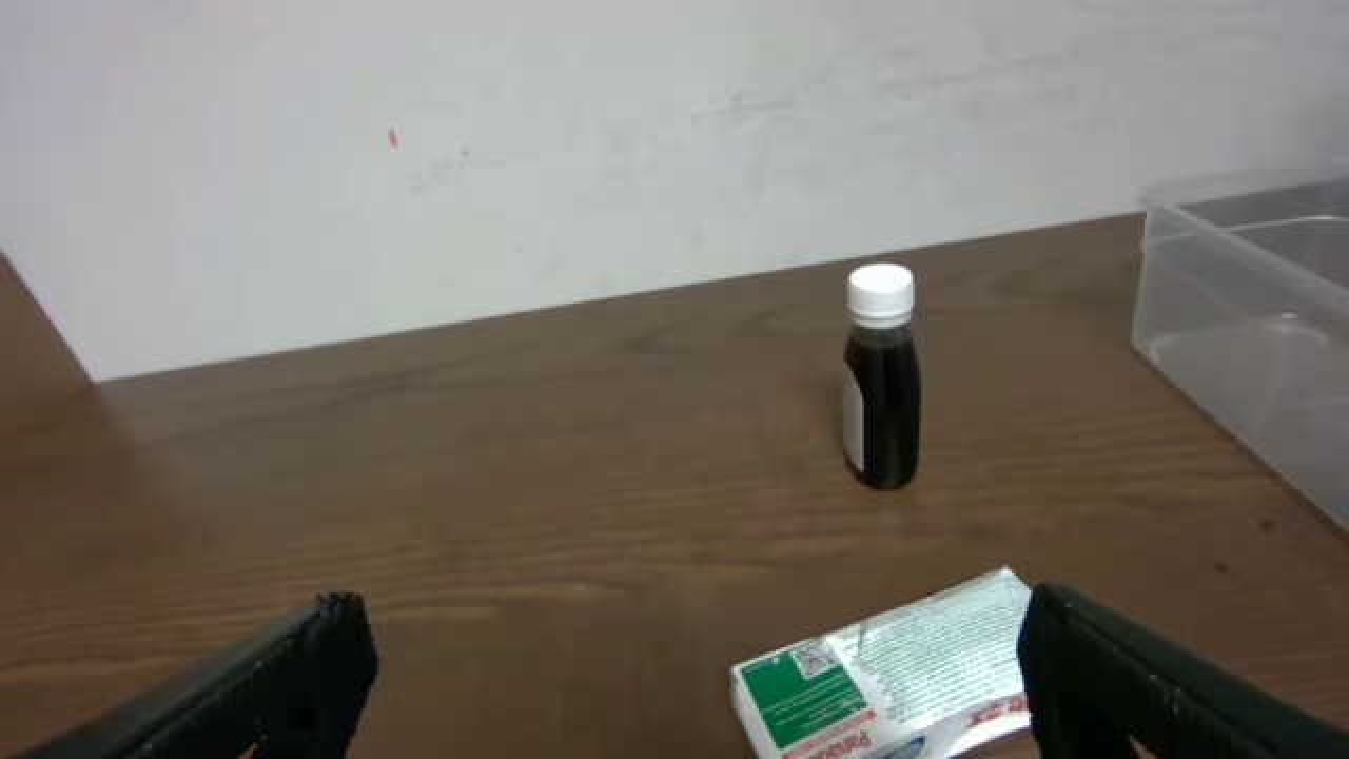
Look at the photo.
<question>Would it be wrong to say the container at [1244, 285] is in the left half of the picture?</question>
<answer>yes</answer>
<question>Tapping the bottle at [882, 388] on its right edge sends it which way, toward the centre or away from the centre of the image?</question>
<answer>toward the centre</answer>
<question>To move the bottle at [882, 388] to the centre of the picture, should it be slid right or left?</question>
<answer>left</answer>
<question>Where would the container at [1244, 285] land, bottom or top, once the image is given a quarter-turn clockwise?</question>
<answer>bottom</answer>
